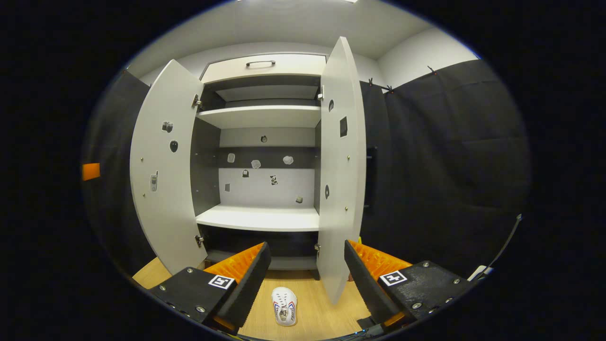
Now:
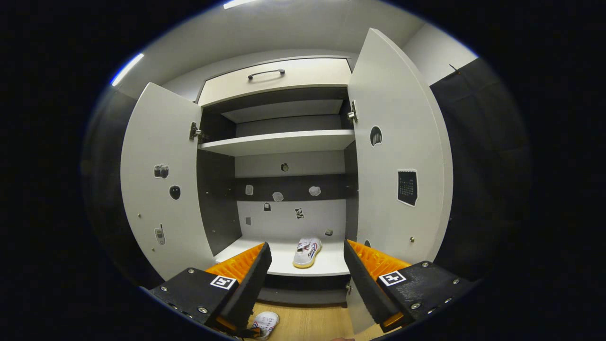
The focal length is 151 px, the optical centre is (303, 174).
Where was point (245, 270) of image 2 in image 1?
on the gripper
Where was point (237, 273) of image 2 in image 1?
on the gripper
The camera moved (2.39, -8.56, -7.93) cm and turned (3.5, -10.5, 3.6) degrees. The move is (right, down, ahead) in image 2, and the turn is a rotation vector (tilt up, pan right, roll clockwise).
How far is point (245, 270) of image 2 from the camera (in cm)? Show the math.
Same point in image 1: it moves with the camera, so can't triangulate
Depth: about 8.8 cm
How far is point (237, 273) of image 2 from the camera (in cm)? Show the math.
Same point in image 1: it moves with the camera, so can't triangulate
Depth: about 8.0 cm
